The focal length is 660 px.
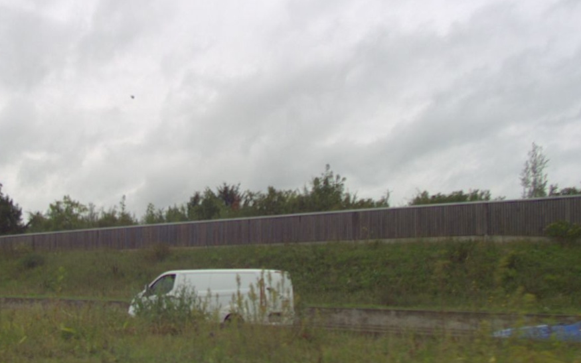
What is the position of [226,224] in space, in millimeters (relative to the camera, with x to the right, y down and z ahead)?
(-3568, 2320, 37394)

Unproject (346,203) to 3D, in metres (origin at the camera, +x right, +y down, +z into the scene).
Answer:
(2.84, 1.17, 36.89)

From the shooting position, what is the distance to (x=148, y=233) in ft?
132

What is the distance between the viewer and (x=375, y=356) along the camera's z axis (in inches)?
214

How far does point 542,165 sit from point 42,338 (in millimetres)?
32157

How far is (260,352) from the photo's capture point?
540 cm

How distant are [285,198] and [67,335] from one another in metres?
32.7

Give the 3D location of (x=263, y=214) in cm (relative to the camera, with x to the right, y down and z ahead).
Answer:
(-154, 179, 3848)

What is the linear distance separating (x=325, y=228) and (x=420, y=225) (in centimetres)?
471

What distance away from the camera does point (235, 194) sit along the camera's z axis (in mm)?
44485

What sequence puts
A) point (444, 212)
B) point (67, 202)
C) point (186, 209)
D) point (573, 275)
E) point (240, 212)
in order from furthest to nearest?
point (67, 202) > point (186, 209) > point (240, 212) > point (444, 212) > point (573, 275)

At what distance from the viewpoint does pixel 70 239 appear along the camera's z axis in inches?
1733

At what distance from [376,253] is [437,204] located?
4.06 meters

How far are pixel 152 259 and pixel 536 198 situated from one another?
19036 mm

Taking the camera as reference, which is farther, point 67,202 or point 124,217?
point 67,202

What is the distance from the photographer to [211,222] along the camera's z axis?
37.9 m

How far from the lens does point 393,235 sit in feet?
107

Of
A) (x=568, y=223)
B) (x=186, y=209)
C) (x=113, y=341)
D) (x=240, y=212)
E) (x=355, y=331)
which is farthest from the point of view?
(x=186, y=209)

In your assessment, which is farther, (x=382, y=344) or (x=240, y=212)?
(x=240, y=212)

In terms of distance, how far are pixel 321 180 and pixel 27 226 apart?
30143mm

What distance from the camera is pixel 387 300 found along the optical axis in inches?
1050

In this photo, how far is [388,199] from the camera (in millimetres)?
35545

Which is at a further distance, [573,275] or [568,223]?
[568,223]
